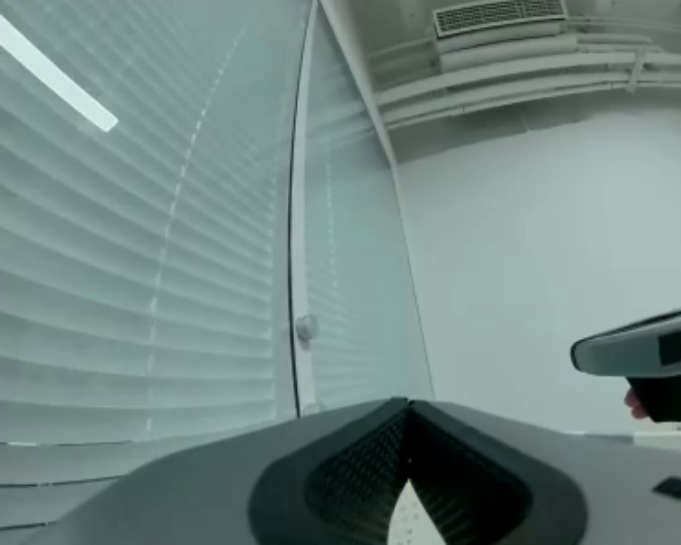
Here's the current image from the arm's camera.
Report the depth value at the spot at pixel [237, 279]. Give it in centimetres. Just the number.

29.8

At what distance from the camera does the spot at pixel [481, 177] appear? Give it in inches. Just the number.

64.1

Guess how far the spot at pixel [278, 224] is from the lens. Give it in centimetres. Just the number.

38.8

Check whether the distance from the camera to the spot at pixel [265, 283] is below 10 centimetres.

no

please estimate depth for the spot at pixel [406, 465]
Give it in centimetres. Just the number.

10.0

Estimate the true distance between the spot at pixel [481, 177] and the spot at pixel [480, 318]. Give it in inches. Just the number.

38.8

